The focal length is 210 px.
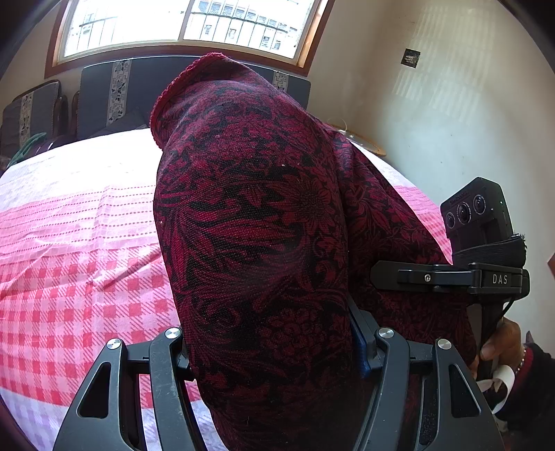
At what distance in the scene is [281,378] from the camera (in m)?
0.071

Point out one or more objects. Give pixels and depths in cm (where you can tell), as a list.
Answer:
- garment (263, 243): 7.4 cm
- pink checked bedsheet (69, 271)
- window (180, 27)
- bunched dark-red floral woven cloth (256, 222): 7.5 cm

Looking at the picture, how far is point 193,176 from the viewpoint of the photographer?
0.251 feet

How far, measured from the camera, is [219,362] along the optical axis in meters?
0.067

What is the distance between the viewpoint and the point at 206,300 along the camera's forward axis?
6.9cm

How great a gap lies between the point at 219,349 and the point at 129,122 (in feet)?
3.825

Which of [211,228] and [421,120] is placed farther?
[421,120]

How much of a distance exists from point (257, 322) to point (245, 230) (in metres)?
0.033

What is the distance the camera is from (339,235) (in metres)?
0.091

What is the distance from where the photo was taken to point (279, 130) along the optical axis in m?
0.092

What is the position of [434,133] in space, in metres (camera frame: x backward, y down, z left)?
(-0.992, -0.647, -1.010)

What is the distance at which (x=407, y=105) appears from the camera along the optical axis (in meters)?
1.082

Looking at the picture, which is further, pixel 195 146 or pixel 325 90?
pixel 325 90

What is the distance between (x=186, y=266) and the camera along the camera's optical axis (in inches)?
2.82

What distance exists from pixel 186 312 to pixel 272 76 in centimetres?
129.7

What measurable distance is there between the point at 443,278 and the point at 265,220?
131mm

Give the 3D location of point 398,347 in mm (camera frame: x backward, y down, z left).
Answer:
(-67, 45, -48)

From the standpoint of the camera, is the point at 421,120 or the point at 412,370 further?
the point at 421,120
